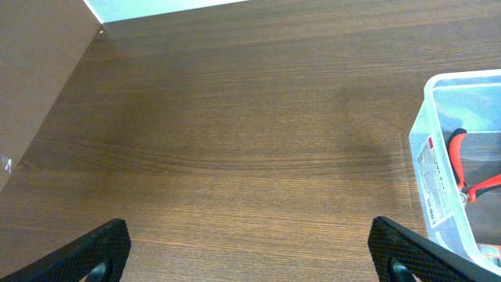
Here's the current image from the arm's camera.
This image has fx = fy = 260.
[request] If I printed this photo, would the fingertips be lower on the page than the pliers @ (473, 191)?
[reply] Yep.
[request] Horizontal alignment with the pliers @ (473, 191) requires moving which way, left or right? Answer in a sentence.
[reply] Compared with the jaws, the pliers @ (473, 191) are off to the right.
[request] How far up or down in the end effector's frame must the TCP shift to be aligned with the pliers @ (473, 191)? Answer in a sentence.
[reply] For the arm to point straight at the pliers @ (473, 191), its up/down shift in the end effector's frame is 0.098 metres down.
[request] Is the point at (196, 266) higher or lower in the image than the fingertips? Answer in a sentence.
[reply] In the image, the point at (196, 266) appears lower than the fingertips.
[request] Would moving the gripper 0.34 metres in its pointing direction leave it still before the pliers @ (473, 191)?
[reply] nope
